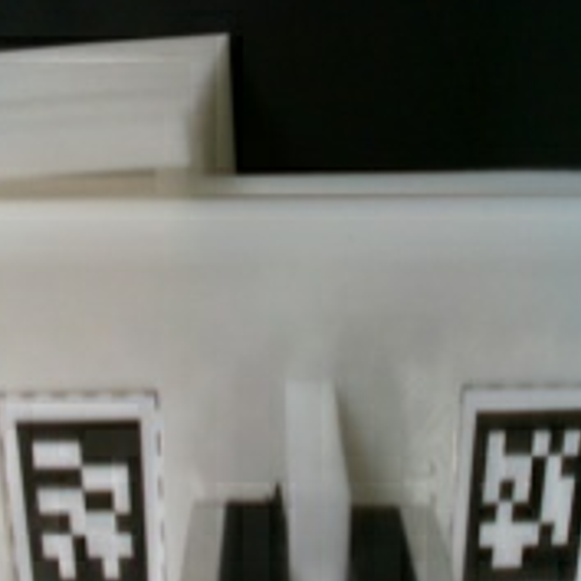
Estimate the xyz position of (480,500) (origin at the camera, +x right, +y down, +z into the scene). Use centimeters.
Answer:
(4.0, 2.5, 11.2)

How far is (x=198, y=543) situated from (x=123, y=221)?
38mm

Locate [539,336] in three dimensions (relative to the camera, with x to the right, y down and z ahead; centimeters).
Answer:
(4.9, 0.5, 10.5)

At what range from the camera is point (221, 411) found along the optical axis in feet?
0.345

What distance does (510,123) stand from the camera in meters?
0.133

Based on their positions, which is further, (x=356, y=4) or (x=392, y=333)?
(x=356, y=4)

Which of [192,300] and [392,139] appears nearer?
[192,300]

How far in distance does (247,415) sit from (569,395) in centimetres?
6.5

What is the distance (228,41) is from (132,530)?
68 mm

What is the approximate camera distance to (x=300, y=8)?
4.99 inches

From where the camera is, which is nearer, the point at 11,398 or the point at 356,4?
the point at 11,398

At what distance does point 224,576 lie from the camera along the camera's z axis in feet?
0.318

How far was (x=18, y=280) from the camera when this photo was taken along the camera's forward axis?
3.84 inches

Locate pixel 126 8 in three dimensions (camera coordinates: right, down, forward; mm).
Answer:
(-41, -39, 126)

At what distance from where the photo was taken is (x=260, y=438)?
107mm

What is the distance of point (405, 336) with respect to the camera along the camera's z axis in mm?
104

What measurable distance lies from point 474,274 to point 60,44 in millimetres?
102

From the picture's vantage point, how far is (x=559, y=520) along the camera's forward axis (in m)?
0.114

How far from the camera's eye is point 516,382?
0.350 feet

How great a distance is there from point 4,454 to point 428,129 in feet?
0.349

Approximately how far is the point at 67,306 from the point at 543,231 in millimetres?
91
